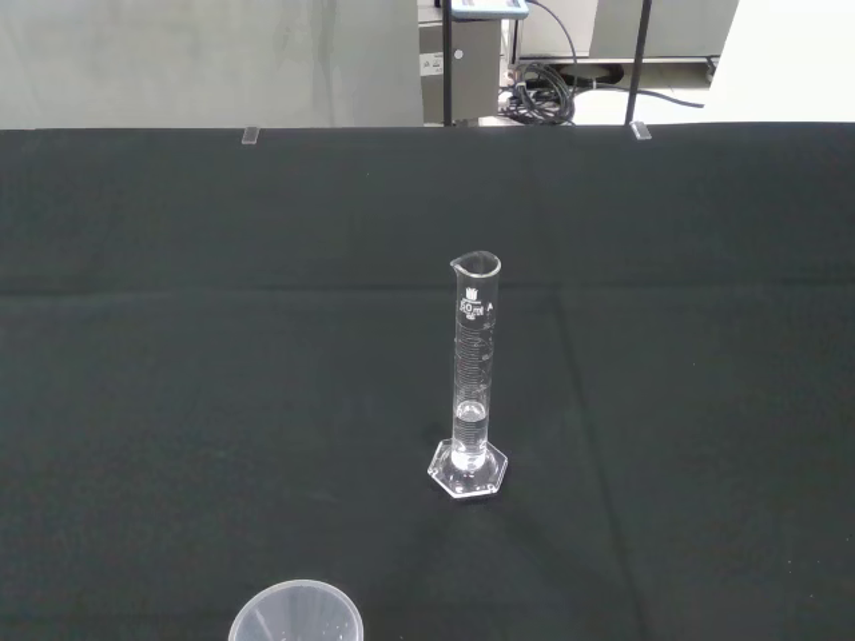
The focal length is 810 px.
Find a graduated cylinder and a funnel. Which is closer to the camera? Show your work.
Graduated cylinder: pixel (470, 402), depth ≈ 57.6 cm
Funnel: pixel (295, 612), depth ≈ 46.1 cm
Comparison: 46.1 < 57.6
Closer: funnel
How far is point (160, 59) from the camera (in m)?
1.477
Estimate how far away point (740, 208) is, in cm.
91.5
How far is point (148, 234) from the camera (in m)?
0.865
